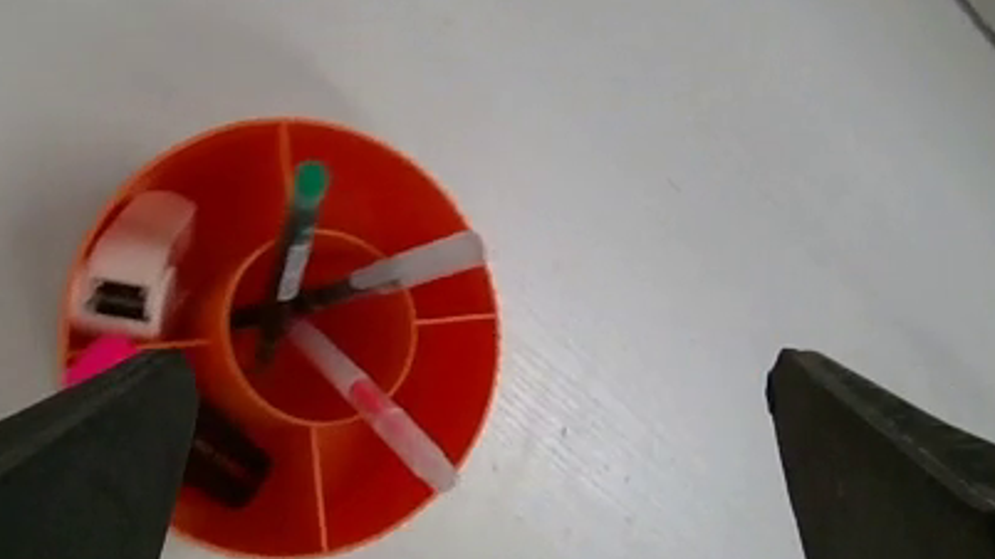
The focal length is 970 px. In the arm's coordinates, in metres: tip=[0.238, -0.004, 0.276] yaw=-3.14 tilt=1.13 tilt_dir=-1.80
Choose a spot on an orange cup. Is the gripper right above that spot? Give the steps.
Orange cup: at (355, 486)
Going straight down, the gripper lands at: (270, 406)
Error right in the image ≈ 0.041 m
Error up in the image ≈ -0.026 m
Image right, in the arm's axes = (cos(yaw), sin(yaw)) = (cos(-3.14), sin(-3.14)) = (-1.000, -0.002)
Image up, in the arm's axes = (-sin(yaw), cos(yaw)) = (0.002, -1.000)
Move = error right × image right + error up × image up = 0.041 × (-1.000, -0.002) + (-0.026) × (0.002, -1.000) = (-0.041, 0.026) m
Target = tip + move = (0.238, -0.004) + (-0.041, 0.026) = (0.197, 0.022) m
Distance to move = √((-0.041)² + 0.026²) = 0.049 m
Lined up (within 0.02 m)? 0.049 ≥ 0.02, so no
